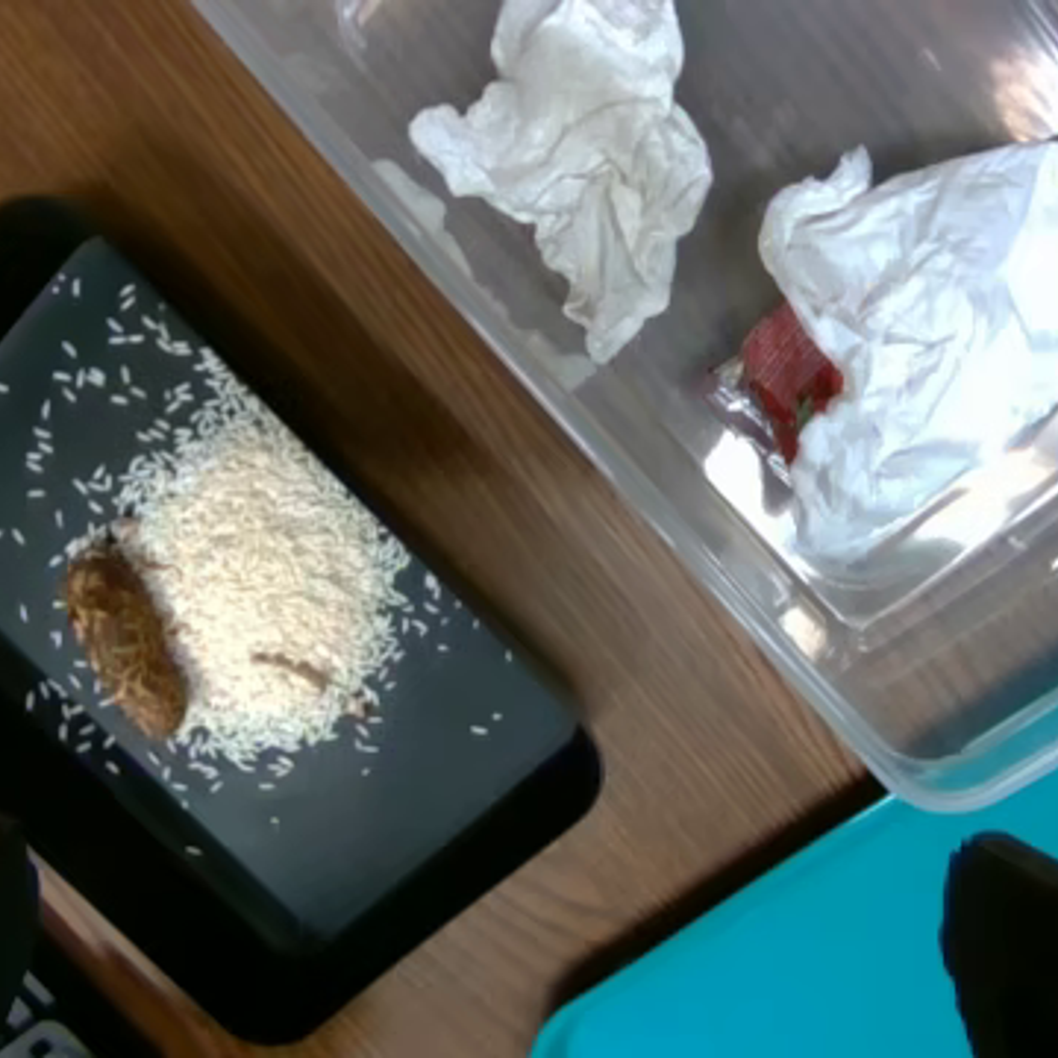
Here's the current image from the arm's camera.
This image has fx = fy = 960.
[request] Is the brown scrap too wide to fit between the fingers when they open to 2 cm? True or false?
[reply] True
[request] In this photo, with respect to the brown scrap, does the red wrapper appear left or right?
[reply] Right
[request] Relative to the photo, should the brown scrap be pushed down or up so it arrives at the red wrapper?
[reply] Up
